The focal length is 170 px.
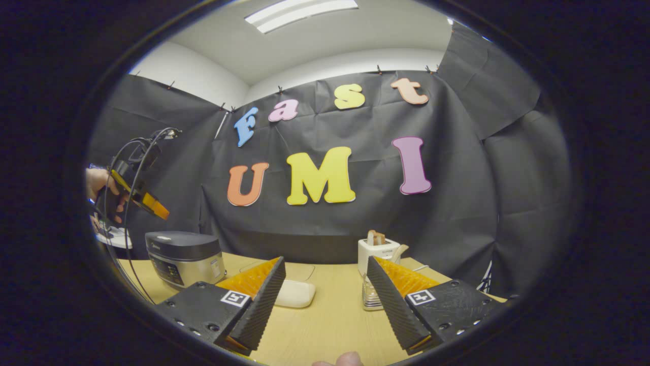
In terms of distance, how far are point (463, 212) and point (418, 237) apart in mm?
265

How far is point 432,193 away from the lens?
0.64m

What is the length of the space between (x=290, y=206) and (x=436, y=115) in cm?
97.2

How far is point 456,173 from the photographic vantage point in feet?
1.95

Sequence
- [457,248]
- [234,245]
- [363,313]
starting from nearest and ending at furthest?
[363,313], [457,248], [234,245]

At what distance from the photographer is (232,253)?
94.0cm

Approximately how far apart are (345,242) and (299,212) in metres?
0.28

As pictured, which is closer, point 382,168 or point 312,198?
point 382,168

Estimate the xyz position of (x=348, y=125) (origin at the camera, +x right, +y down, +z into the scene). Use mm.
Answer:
(142, -452, 830)

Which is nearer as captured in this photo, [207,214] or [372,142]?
[372,142]

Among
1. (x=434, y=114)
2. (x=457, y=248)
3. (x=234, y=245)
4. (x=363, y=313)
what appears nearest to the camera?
(x=363, y=313)

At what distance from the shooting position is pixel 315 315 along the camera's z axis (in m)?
0.32

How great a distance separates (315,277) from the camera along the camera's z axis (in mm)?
603

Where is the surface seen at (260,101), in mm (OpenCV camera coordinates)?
(-530, -935, 1122)

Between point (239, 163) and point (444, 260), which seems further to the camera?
point (239, 163)

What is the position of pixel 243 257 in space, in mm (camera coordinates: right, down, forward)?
(-480, 404, 871)

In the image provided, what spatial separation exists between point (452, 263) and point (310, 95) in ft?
4.63

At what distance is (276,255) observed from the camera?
2.743 ft

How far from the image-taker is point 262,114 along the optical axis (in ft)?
3.52

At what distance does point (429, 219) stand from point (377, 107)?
72.9cm

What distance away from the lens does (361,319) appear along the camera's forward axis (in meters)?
0.29

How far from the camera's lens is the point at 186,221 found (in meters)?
0.91

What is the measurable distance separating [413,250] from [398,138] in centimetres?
62.6
